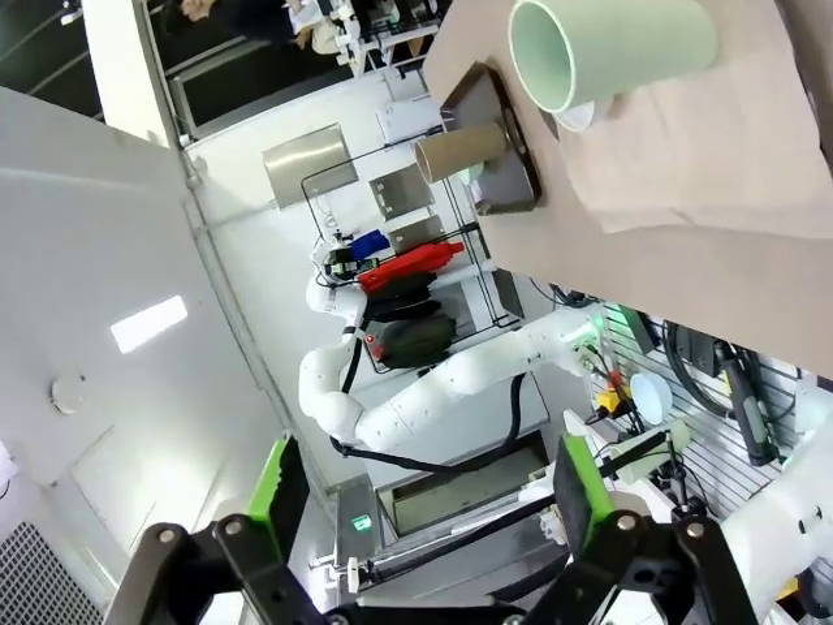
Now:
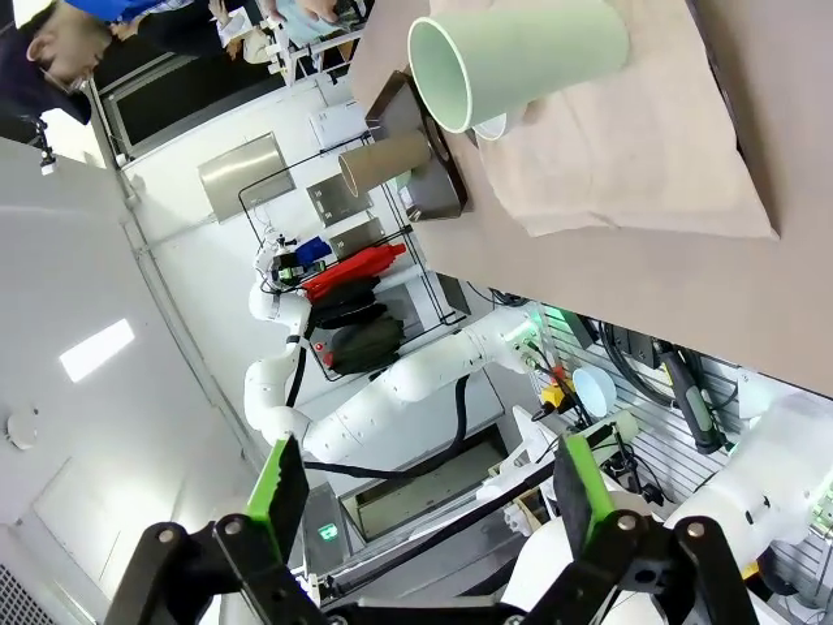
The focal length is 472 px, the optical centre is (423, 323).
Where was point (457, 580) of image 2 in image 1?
[484, 583]
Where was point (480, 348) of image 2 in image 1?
[539, 346]
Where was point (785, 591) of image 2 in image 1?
[818, 614]
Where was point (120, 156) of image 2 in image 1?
[183, 137]
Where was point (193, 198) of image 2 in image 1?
[255, 183]
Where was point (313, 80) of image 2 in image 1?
[381, 73]
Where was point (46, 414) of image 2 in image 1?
[92, 382]
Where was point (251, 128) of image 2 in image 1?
[317, 118]
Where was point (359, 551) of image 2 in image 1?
[391, 544]
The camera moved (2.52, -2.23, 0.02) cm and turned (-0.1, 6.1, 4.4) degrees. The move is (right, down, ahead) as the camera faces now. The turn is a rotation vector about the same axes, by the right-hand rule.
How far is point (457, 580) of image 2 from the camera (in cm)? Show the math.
Match in image 1: (484, 583)
Lens distortion: too large to triangulate
Depth: about 347.7 cm
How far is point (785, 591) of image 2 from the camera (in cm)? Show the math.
Match in image 1: (818, 614)
Lens distortion: too large to triangulate
Depth: about 50.1 cm
